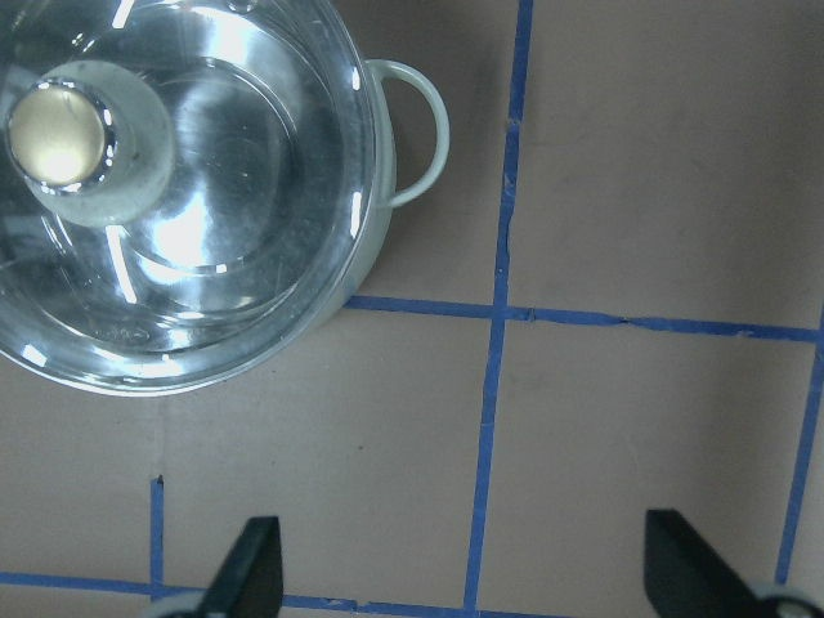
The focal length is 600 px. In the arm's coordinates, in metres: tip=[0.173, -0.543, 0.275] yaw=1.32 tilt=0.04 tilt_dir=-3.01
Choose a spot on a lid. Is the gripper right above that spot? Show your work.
Lid: at (187, 160)
Where the gripper would land: (437, 359)
Error right in the picture ~ -0.157 m
Error up in the picture ~ 0.140 m
Picture right, in the arm's axes = (cos(yaw), sin(yaw)) = (cos(1.32), sin(1.32)) = (0.248, 0.969)
Picture up, in the arm's axes = (-sin(yaw), cos(yaw)) = (-0.969, 0.248)
Move = error right * picture right + error up * picture up = -0.157 * (0.248, 0.969) + 0.140 * (-0.969, 0.248) = (-0.175, -0.117) m
Target = tip + move = (0.173, -0.543) + (-0.175, -0.117) = (-0.002, -0.660) m
Distance to move = sqrt((-0.175)**2 + (-0.117)**2) = 0.211 m
Lined up (within 0.02 m)? 0.211 >= 0.02, so no
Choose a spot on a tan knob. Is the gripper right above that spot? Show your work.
Tan knob: at (56, 125)
Where the gripper would land: (437, 359)
Error right in the picture ~ -0.147 m
Error up in the picture ~ 0.126 m
Picture right, in the arm's axes = (cos(yaw), sin(yaw)) = (cos(1.32), sin(1.32)) = (0.248, 0.969)
Picture up, in the arm's axes = (-sin(yaw), cos(yaw)) = (-0.969, 0.248)
Move = error right * picture right + error up * picture up = -0.147 * (0.248, 0.969) + 0.126 * (-0.969, 0.248) = (-0.159, -0.111) m
Target = tip + move = (0.173, -0.543) + (-0.159, -0.111) = (0.014, -0.654) m
Distance to move = sqrt((-0.159)**2 + (-0.111)**2) = 0.194 m
Lined up (within 0.02 m)? 0.194 >= 0.02, so no
